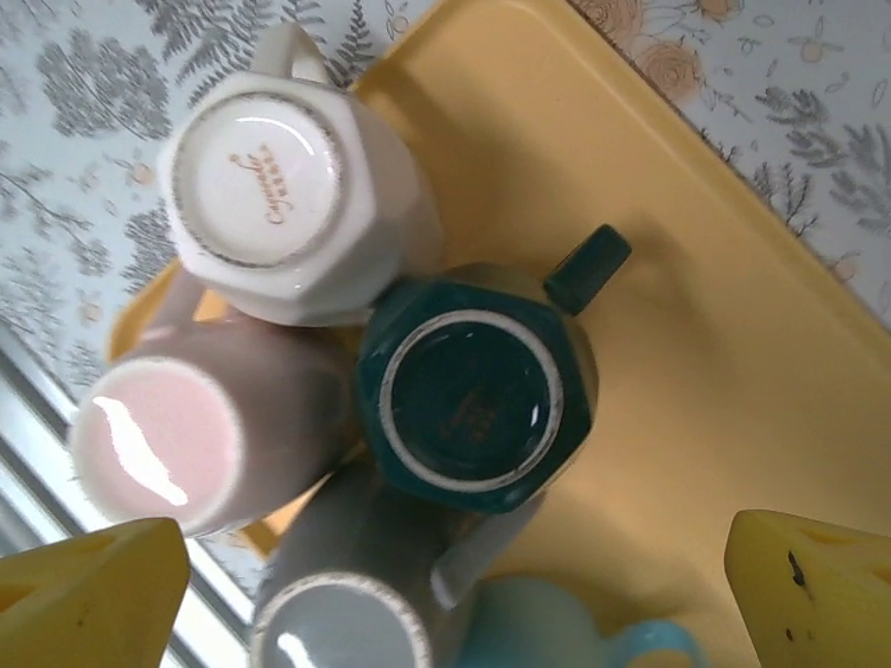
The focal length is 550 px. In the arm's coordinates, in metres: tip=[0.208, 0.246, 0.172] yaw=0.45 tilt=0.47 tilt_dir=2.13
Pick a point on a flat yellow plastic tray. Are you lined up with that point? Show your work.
Flat yellow plastic tray: pixel (670, 266)
Going straight down, the gripper lands at: (463, 477)
Offset right in the picture ~ 0.091 m
Offset up in the picture ~ 0.068 m
Picture right, in the arm's axes = (cos(yaw), sin(yaw)) = (cos(0.45), sin(0.45)) = (0.900, 0.435)
Picture up, in the arm's axes = (-sin(yaw), cos(yaw)) = (-0.435, 0.900)
Move = offset right * picture right + offset up * picture up = 0.091 * (0.900, 0.435) + 0.068 * (-0.435, 0.900) = (0.052, 0.101) m
New position = tip + move = (0.208, 0.246) + (0.052, 0.101) = (0.260, 0.347) m
Distance to move = sqrt(0.052**2 + 0.101**2) = 0.114 m
Lined up (within 0.02 m)? 0.114 >= 0.02, so no
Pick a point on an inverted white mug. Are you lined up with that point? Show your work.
Inverted white mug: pixel (286, 181)
Going straight down, the gripper lands at: (463, 477)
Offset right in the picture ~ -0.046 m
Offset up in the picture ~ 0.078 m
Picture right, in the arm's axes = (cos(yaw), sin(yaw)) = (cos(0.45), sin(0.45)) = (0.900, 0.435)
Picture up, in the arm's axes = (-sin(yaw), cos(yaw)) = (-0.435, 0.900)
Move = offset right * picture right + offset up * picture up = -0.046 * (0.900, 0.435) + 0.078 * (-0.435, 0.900) = (-0.075, 0.050) m
New position = tip + move = (0.208, 0.246) + (-0.075, 0.050) = (0.133, 0.296) m
Distance to move = sqrt((-0.075)**2 + 0.050**2) = 0.090 m
Lined up (within 0.02 m)? 0.090 >= 0.02, so no
